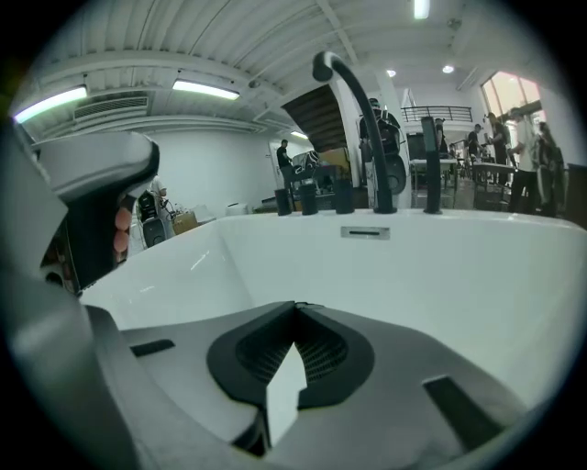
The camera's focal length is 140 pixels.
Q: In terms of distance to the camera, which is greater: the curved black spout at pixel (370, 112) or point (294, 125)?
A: point (294, 125)
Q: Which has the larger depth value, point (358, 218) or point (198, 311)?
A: point (198, 311)
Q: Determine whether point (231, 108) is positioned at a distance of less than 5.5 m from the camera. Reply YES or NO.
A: YES.
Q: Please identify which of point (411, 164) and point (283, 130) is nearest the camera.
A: point (411, 164)
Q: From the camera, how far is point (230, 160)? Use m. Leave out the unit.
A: 3.2
